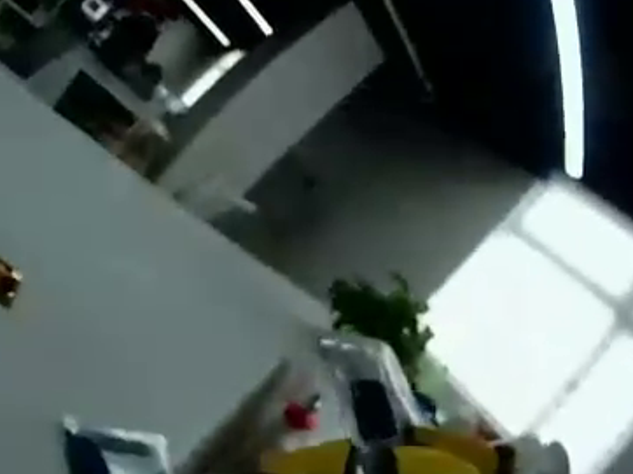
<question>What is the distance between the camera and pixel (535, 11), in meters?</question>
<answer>1.87 meters, roughly.</answer>
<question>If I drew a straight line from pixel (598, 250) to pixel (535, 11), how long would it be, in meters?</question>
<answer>approx 1.78 meters</answer>
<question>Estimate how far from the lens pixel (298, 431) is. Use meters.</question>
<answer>Approximately 0.33 meters.</answer>
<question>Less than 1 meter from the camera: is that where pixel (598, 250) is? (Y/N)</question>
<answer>N</answer>
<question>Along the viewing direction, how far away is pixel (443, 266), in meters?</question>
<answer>It's 2.71 meters away.</answer>
